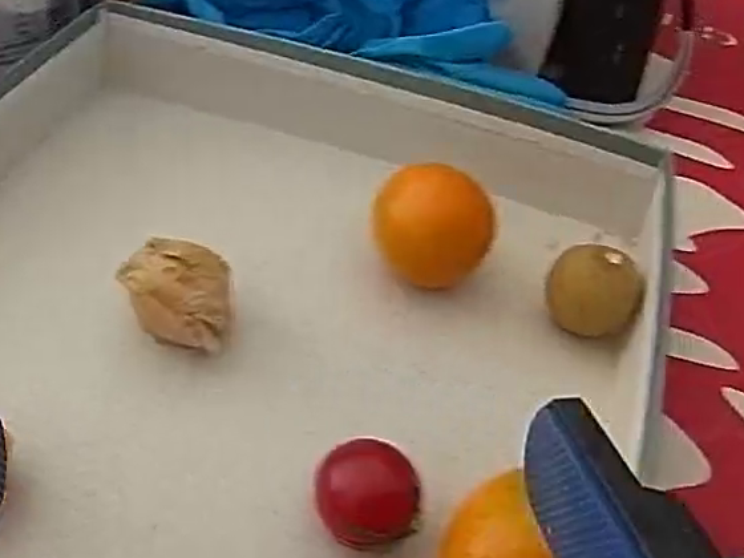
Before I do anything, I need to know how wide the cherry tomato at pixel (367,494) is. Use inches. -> 0.9
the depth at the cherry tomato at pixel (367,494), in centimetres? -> 15.8
